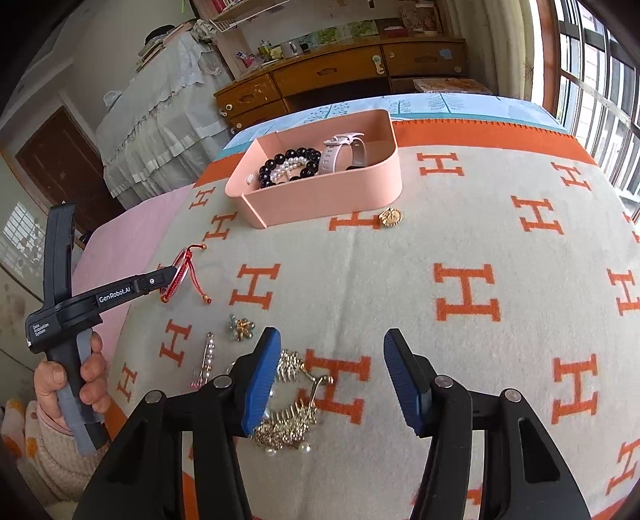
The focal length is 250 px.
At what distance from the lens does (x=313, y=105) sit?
0.98m

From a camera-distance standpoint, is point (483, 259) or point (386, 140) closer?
point (483, 259)

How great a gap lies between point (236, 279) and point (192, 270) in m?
0.06

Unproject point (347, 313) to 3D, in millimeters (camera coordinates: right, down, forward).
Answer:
(12, 27, 173)

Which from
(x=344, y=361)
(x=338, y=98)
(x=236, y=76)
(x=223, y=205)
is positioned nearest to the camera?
(x=344, y=361)

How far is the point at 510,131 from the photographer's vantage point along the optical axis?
8.82 inches

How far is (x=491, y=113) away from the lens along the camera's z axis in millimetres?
260

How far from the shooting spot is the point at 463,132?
0.24 m

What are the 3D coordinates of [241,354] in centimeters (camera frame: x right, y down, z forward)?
(-7.2, 6.4, 18.2)

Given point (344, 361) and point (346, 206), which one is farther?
point (346, 206)

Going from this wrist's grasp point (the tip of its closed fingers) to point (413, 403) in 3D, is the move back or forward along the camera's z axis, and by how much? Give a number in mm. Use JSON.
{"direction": "back", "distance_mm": 58}

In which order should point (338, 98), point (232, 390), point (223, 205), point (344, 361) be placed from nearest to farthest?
point (232, 390) < point (344, 361) < point (223, 205) < point (338, 98)

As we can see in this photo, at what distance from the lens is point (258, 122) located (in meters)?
1.06

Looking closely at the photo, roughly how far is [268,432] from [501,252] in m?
0.22

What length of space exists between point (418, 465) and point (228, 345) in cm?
17.1

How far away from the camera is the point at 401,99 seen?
0.35 m

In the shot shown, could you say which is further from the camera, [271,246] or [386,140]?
[386,140]

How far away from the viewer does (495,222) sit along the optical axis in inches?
6.73

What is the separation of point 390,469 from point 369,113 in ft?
1.10

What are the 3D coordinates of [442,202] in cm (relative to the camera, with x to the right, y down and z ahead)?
(10.0, -6.6, 19.8)

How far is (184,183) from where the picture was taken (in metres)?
1.34

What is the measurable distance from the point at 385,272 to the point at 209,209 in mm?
277

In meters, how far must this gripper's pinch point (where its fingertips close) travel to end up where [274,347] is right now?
0.04

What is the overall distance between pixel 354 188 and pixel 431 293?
10.6cm

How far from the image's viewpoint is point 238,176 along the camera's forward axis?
253 mm

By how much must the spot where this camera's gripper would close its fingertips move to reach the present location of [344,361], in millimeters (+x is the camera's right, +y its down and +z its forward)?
(8, 21, 26)

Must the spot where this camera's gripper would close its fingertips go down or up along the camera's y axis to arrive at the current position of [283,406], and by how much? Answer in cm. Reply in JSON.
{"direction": "down", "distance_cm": 5.4}
